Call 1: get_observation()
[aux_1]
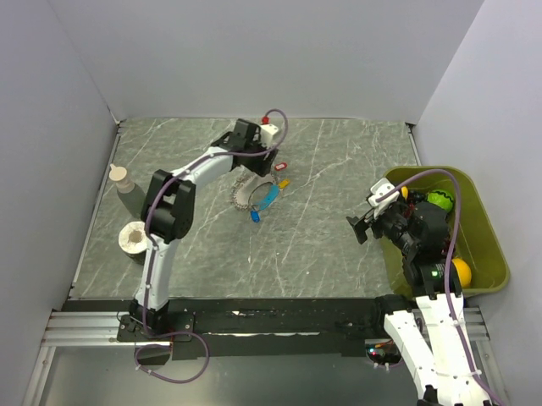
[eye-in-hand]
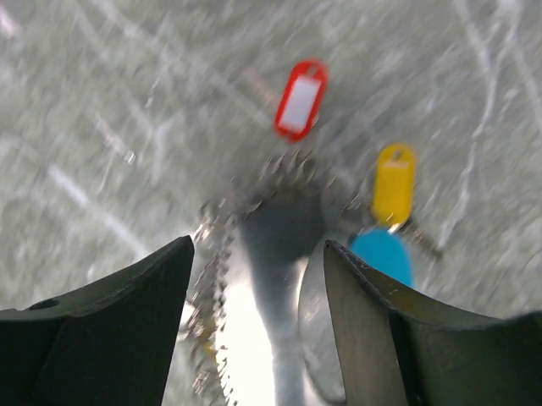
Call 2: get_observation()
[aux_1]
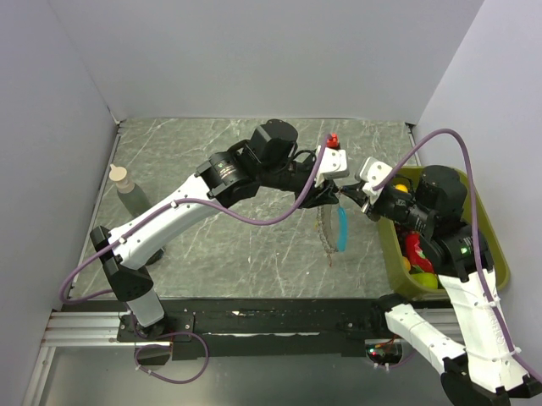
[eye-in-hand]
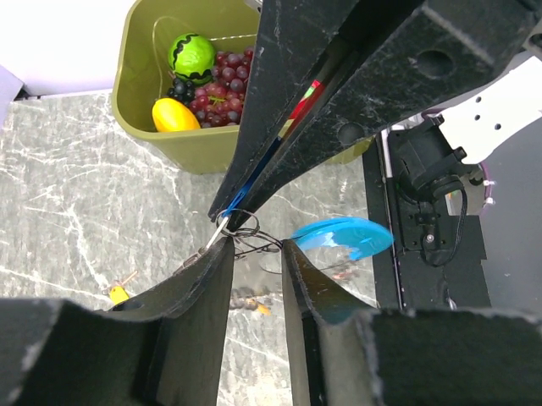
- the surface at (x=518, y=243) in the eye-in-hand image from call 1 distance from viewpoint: 8 inches
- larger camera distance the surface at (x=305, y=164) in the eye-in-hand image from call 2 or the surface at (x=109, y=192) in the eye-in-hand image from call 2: the surface at (x=109, y=192) in the eye-in-hand image from call 2
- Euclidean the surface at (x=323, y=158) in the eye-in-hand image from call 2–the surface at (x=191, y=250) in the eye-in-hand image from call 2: 18 inches
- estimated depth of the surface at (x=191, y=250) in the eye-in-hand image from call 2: 21 inches
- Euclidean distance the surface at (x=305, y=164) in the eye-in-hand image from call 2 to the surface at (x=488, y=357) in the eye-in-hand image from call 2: 3 inches
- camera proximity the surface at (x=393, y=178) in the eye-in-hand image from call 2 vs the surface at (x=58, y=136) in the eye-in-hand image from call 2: the surface at (x=393, y=178) in the eye-in-hand image from call 2
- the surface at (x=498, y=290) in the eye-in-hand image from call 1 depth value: 8 inches
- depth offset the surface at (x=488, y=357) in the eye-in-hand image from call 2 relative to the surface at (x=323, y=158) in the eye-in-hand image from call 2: -3 inches
